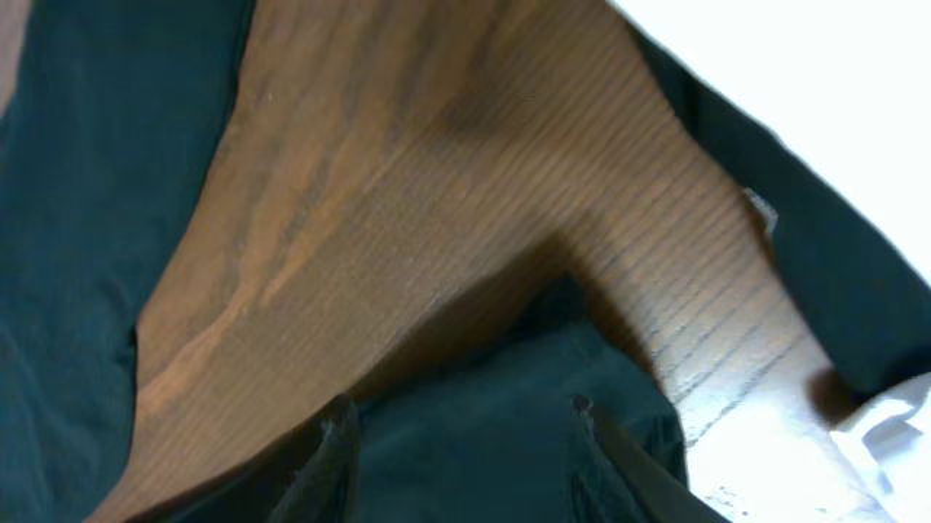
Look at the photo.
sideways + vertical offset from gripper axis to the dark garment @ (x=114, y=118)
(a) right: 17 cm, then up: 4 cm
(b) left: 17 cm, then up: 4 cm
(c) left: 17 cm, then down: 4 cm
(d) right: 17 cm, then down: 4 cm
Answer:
b
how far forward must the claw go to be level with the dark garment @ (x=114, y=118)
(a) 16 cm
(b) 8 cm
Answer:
a
